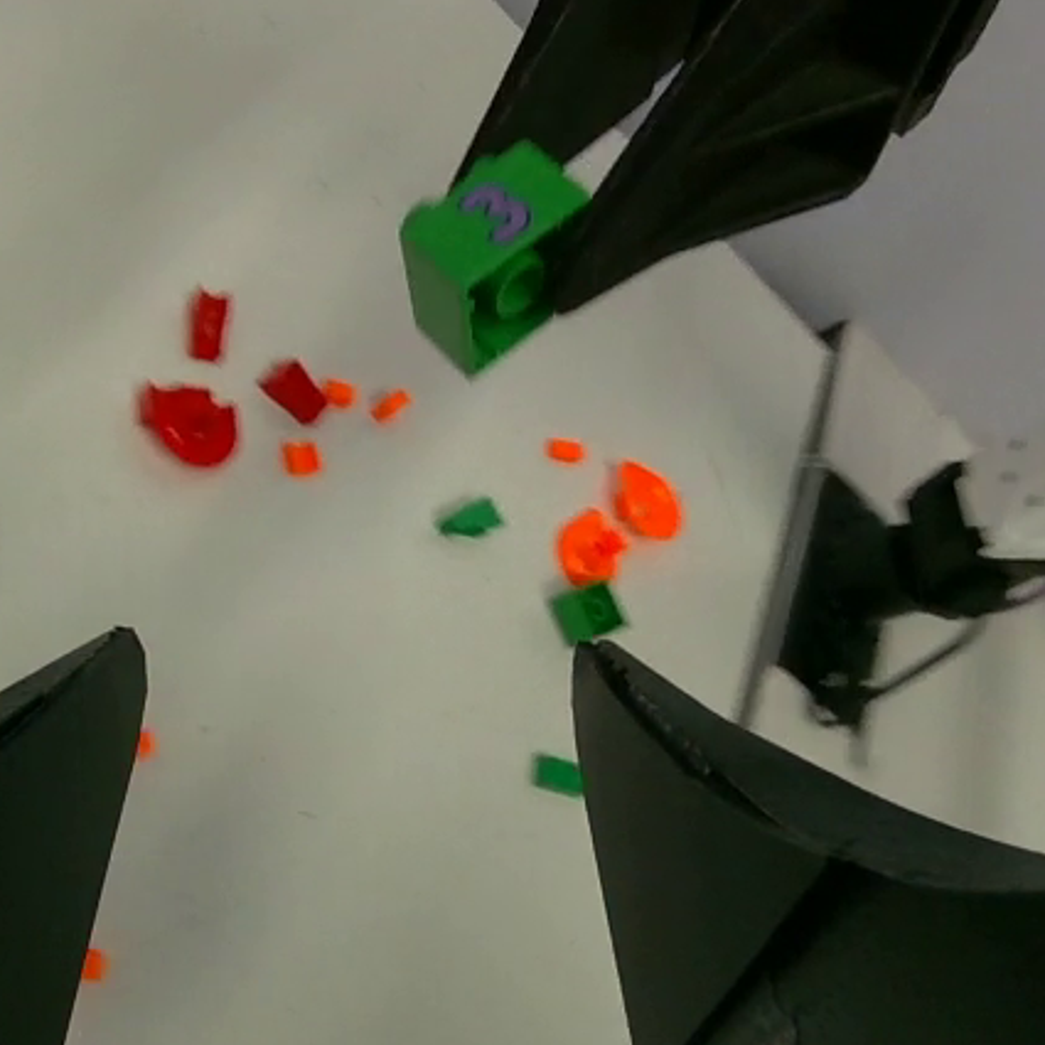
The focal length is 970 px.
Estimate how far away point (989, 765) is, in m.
0.752
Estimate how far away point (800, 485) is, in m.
0.732
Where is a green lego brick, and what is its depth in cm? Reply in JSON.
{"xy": [470, 247], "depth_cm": 17.5}
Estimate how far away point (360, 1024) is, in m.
0.411
